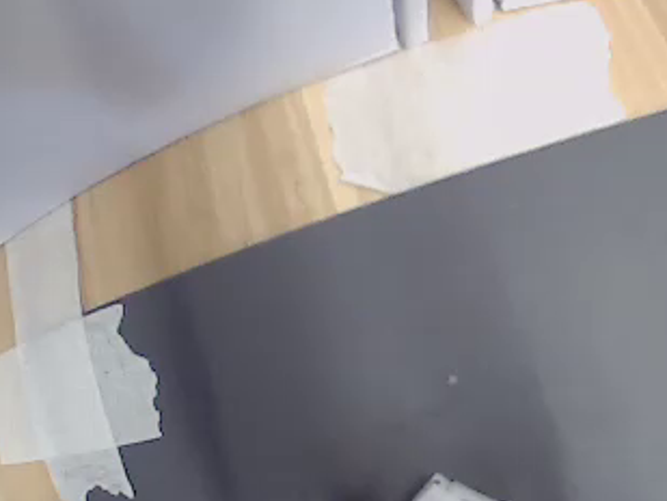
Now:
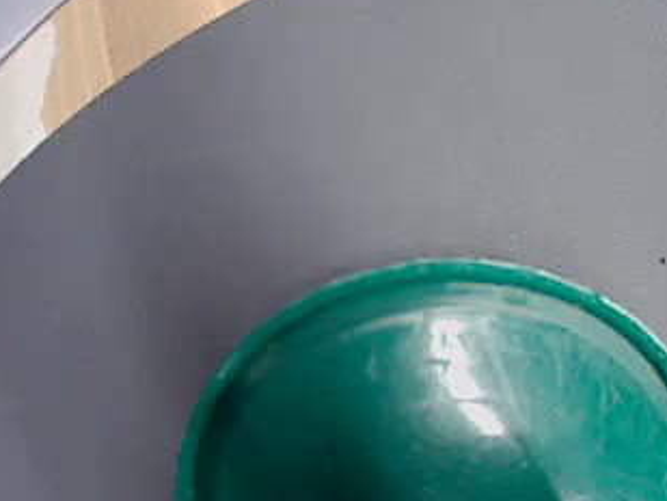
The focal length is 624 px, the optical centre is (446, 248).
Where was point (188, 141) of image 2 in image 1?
out of view
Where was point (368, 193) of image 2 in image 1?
out of view
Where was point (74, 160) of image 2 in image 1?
out of view
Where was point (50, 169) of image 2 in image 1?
[645, 149]
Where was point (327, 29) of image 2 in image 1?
out of view
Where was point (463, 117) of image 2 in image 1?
out of view
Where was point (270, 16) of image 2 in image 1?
out of view
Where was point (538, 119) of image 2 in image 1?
out of view
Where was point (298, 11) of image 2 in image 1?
out of view
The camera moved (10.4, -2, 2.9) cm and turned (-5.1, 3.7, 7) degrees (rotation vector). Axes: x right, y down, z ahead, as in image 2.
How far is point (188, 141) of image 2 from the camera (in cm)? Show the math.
Match in image 1: out of view, so can't triangulate
Estimated depth ≈ 9.0 cm
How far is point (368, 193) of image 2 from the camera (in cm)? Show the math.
Match in image 1: out of view, so can't triangulate
Estimated depth ≈ 9.0 cm
